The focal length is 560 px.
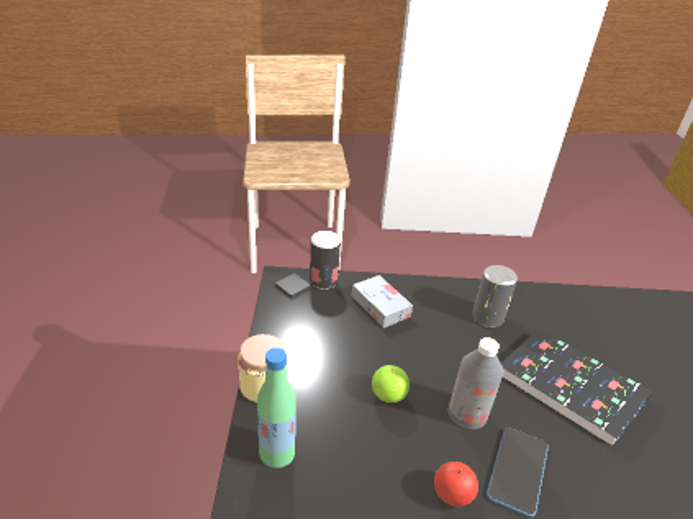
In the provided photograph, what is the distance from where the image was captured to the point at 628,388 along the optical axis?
1077mm

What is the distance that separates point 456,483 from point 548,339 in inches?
17.26

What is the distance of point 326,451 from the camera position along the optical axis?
0.934 m

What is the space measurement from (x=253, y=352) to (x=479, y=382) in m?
0.383

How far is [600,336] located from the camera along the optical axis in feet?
4.016

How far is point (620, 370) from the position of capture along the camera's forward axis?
1.146 m

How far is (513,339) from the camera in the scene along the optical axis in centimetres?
119.5

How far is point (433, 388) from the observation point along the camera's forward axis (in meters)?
1.067

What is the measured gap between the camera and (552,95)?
2488 mm

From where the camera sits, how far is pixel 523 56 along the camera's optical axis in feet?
7.843

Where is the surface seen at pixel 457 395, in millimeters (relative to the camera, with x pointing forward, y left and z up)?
(977, -189, -234)

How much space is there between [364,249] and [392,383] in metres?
1.750

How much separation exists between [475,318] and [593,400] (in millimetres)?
275

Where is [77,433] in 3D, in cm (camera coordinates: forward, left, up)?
(174.7, 88.7, -57.5)

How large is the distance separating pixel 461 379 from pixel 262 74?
1.822 m

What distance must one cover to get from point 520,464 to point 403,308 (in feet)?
1.253

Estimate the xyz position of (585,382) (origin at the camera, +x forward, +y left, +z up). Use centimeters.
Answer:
(108.1, -44.0, -22.9)

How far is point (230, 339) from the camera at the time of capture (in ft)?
7.068
